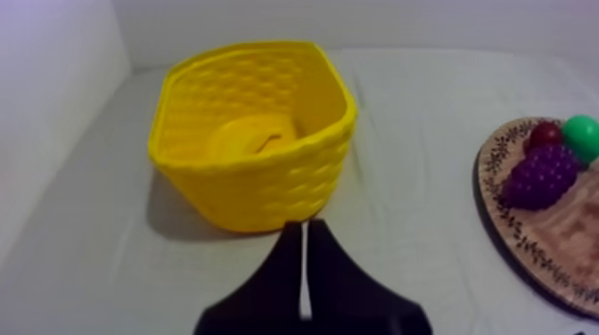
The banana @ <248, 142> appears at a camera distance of 44.8 centimetres.
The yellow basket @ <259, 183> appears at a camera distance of 28.4 centimetres.
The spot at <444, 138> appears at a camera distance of 45.3 centimetres.
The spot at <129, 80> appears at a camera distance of 71.8 centimetres.
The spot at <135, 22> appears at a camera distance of 64.8 centimetres.
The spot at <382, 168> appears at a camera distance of 42.0 centimetres.
